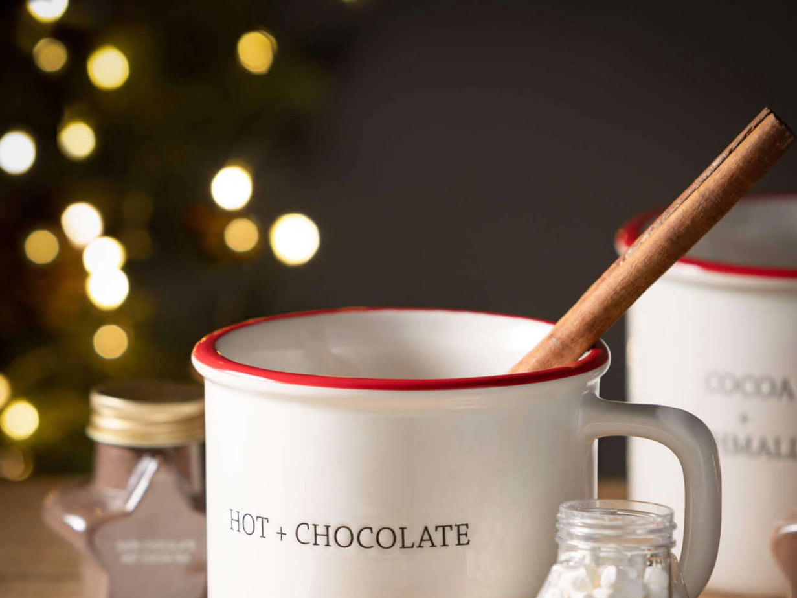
The camera depth at the red rim of mug @ (344, 382) is 501 millimetres.
The camera's distance to the white ceramic mug @ (400, 508) comes out to 507 millimetres.
The distance from the camera to the point at (51, 564) exceeds that to the cinnamon stick @ (663, 243) by 154 millimetres.
Measured in 3D, the distance from the white ceramic mug @ (400, 508) to the point at (410, 497) is 4 millimetres.
